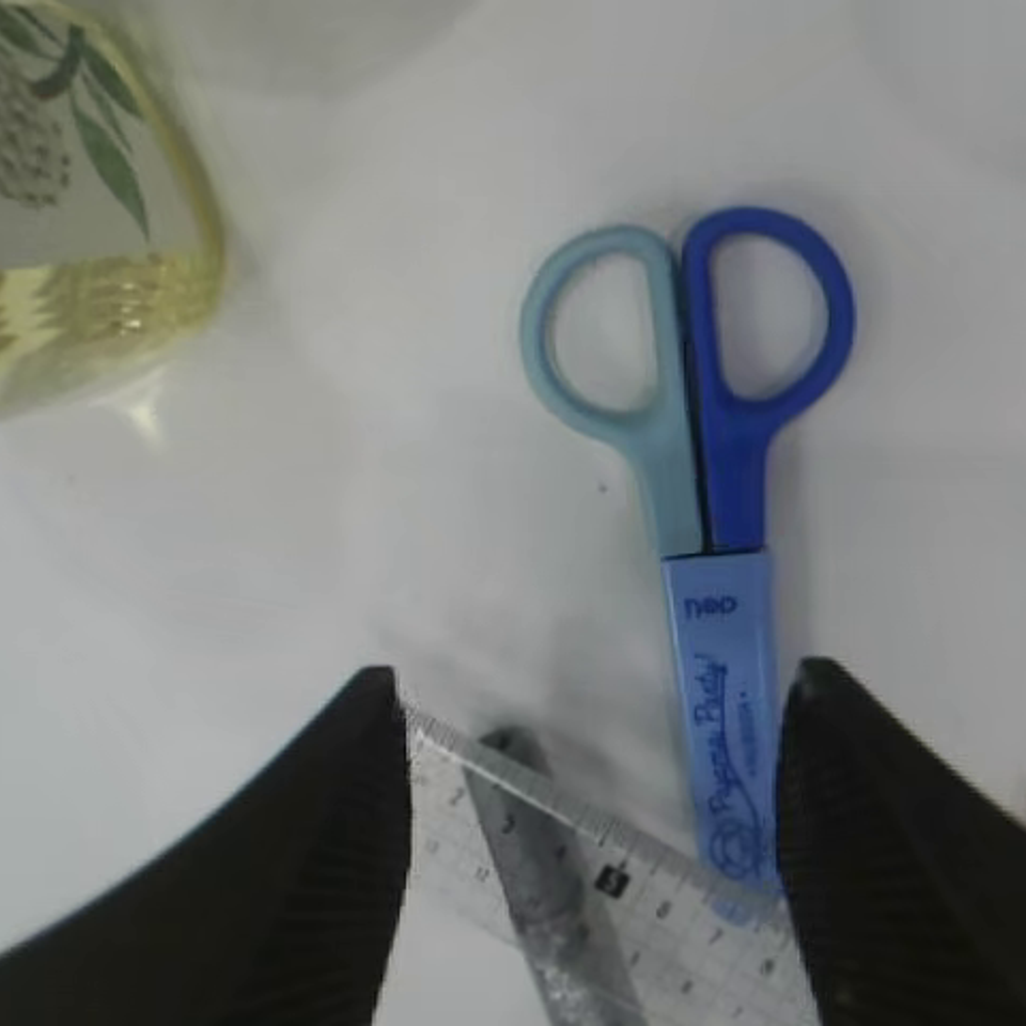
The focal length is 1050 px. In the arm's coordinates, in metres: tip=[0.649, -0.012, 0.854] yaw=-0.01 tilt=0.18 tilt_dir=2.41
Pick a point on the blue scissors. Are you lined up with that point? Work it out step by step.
Blue scissors: pixel (702, 484)
Going straight down, the gripper lands at: (630, 512)
Gap right in the picture ≈ 0.012 m
Gap up in the picture ≈ 0.006 m
Picture right, in the arm's axes = (cos(yaw), sin(yaw)) = (cos(-0.01), sin(-0.01)) = (1.000, -0.010)
Picture up, in the arm's axes = (-sin(yaw), cos(yaw)) = (0.010, 1.000)
Move = gap right · picture right + gap up · picture up = 0.012 · (1.000, -0.010) + 0.006 · (0.010, 1.000) = (0.012, 0.006) m
New position = tip + move = (0.649, -0.012) + (0.012, 0.006) = (0.661, -0.006) m
Distance to move = √(0.012² + 0.006²) = 0.013 m
Lined up (within 0.02 m)? 0.013 < 0.02, so yes
